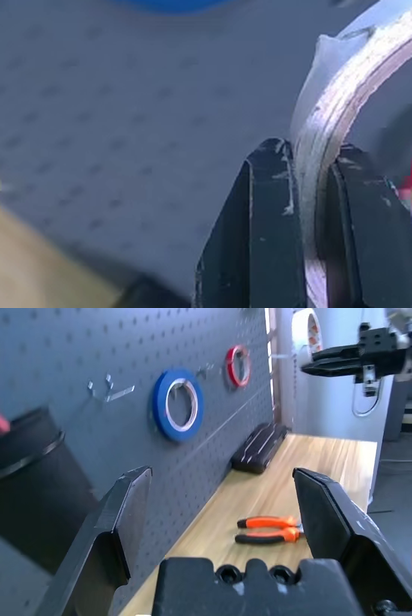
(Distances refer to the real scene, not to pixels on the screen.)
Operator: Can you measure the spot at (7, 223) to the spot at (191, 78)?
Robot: I'd say 0.156 meters.
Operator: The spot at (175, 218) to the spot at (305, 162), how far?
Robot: Around 0.262 meters, point to point.
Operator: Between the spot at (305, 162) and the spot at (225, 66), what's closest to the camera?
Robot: Closer: the spot at (305, 162)
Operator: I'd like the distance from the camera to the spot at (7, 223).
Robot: About 0.385 meters from the camera.
